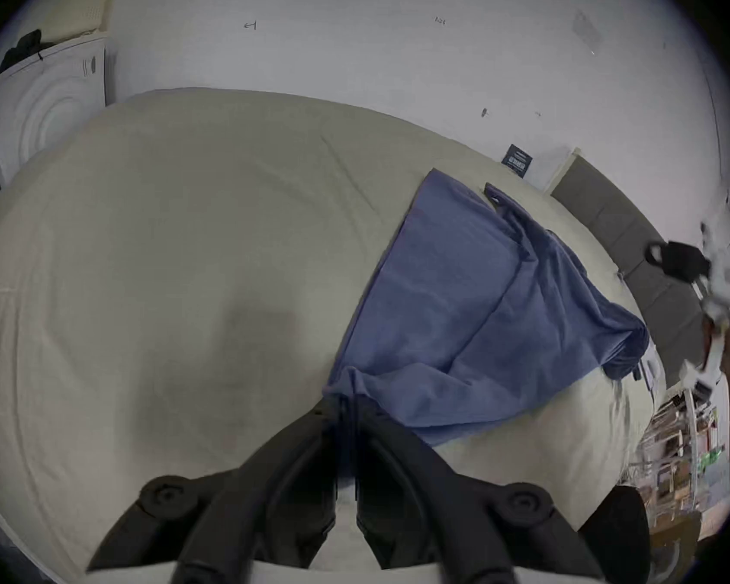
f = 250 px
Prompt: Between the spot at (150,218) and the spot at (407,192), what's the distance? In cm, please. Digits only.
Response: 30.2

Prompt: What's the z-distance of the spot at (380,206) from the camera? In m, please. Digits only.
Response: 0.263

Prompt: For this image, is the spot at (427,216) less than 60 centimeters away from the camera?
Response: Yes

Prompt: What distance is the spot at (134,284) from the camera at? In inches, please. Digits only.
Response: 4.6

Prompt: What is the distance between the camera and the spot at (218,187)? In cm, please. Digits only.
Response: 20.3

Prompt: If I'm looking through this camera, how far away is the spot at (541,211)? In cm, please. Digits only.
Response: 61.8

